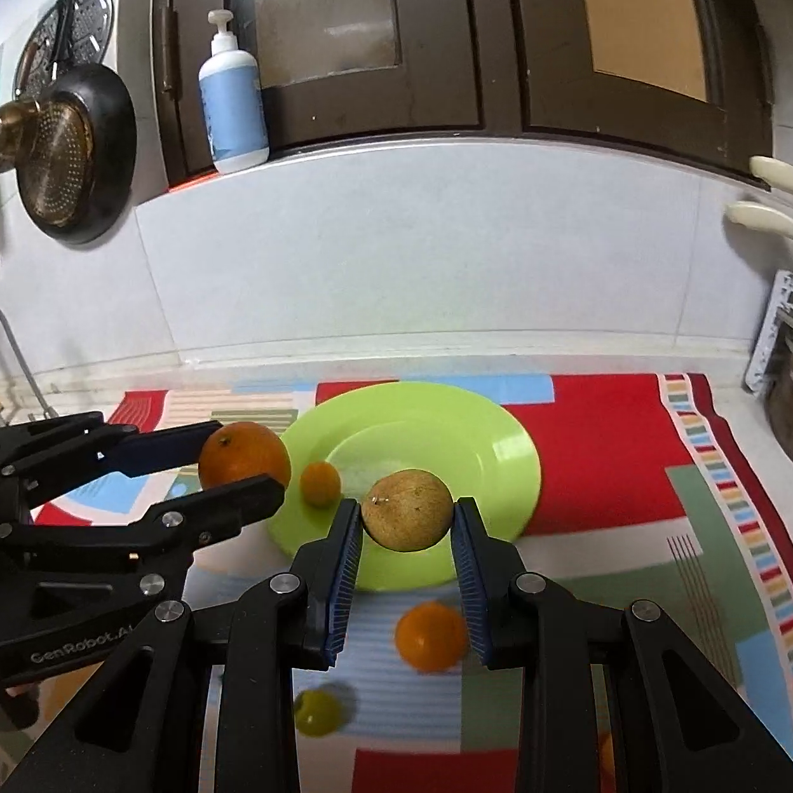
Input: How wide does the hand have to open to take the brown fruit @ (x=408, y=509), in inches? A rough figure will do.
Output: Approx. 1in
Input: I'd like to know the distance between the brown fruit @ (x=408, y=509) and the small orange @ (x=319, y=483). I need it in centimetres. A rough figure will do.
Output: Approx. 18cm
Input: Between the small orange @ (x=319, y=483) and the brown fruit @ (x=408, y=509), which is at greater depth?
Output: The small orange
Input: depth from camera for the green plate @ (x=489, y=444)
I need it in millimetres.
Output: Approx. 315mm
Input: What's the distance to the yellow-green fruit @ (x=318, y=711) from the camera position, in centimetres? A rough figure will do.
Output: Approx. 15cm
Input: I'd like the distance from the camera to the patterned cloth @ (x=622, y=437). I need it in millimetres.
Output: Approx. 317mm
